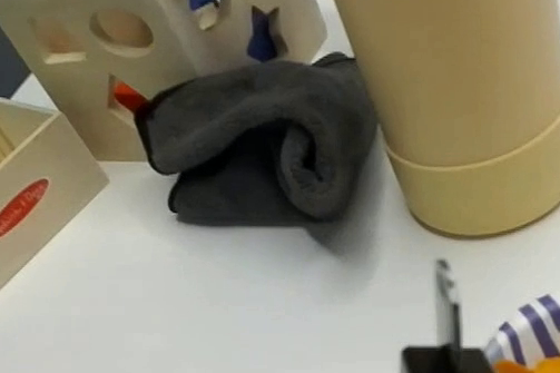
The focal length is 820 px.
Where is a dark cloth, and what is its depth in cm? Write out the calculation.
Pixel: (263, 129)
Edge pixels: (245, 67), (278, 225)
Span in pixels = √((278 - 245)² + (225 - 67)²) = 161 px
Real span ≈ 9.1 cm
Depth = focal length · real span / span in pixels = 820 · 9.1 / 161 = 46.3 cm
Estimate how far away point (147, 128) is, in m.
0.495
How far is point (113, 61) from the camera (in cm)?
50.8
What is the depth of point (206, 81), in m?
0.476
